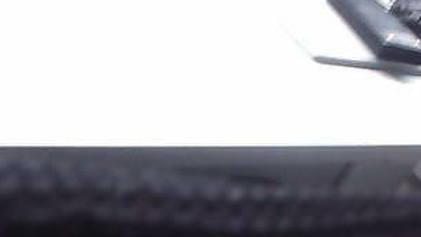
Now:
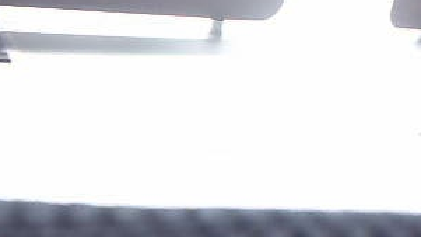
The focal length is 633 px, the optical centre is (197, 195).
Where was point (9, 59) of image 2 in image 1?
out of view
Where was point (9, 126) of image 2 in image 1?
out of view
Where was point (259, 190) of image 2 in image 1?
out of view
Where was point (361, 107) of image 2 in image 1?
out of view
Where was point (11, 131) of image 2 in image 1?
out of view
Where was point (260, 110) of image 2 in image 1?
out of view
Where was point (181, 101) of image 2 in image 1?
out of view
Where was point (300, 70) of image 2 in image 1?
out of view
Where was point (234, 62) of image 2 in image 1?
out of view
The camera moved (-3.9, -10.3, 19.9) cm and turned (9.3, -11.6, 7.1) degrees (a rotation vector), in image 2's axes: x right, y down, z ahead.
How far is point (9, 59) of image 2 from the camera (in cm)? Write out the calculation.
Match in image 1: out of view, so can't triangulate
Estimated depth ≈ 72.1 cm
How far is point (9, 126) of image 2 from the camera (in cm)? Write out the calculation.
Match in image 1: out of view, so can't triangulate
Estimated depth ≈ 57.8 cm
